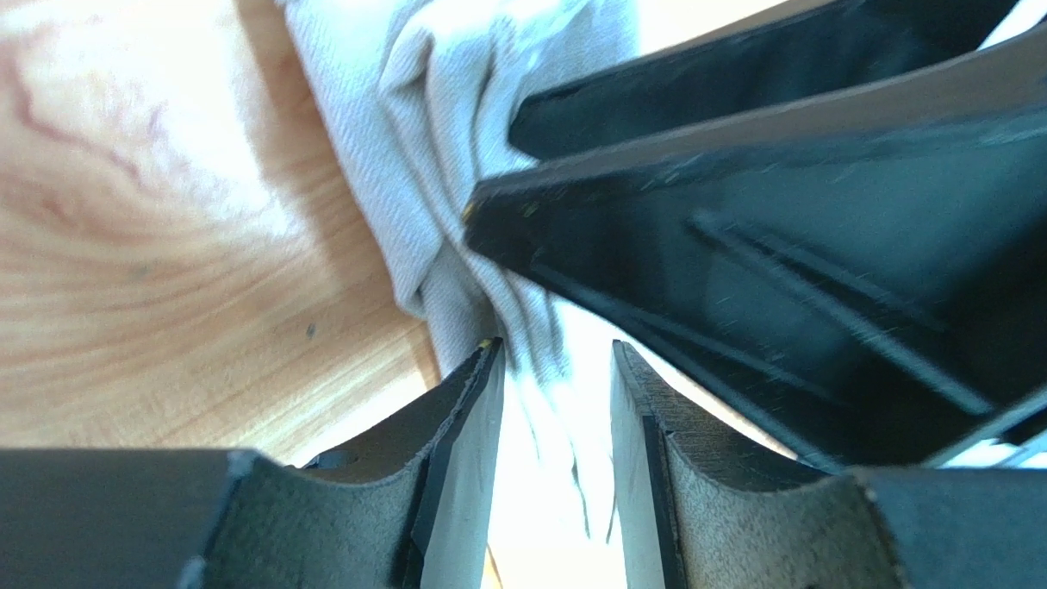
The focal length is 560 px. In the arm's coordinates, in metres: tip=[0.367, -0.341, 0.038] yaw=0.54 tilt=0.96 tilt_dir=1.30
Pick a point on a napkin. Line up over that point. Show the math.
Napkin: at (427, 123)
Spot straight below the gripper: (531, 345)
Gap right in the picture ≈ -0.028 m
Gap up in the picture ≈ 0.059 m
Picture right, in the arm's axes = (cos(yaw), sin(yaw)) = (cos(0.54), sin(0.54)) = (0.858, 0.514)
Picture up, in the arm's axes = (-sin(yaw), cos(yaw)) = (-0.514, 0.858)
Move = gap right × picture right + gap up × picture up = -0.028 × (0.858, 0.514) + 0.059 × (-0.514, 0.858) = (-0.054, 0.036) m
New position = tip + move = (0.367, -0.341) + (-0.054, 0.036) = (0.313, -0.305) m
Distance to move = √((-0.054)² + 0.036²) = 0.065 m
Lined up already (within 0.02 m)? 0.065 ≥ 0.02, so no
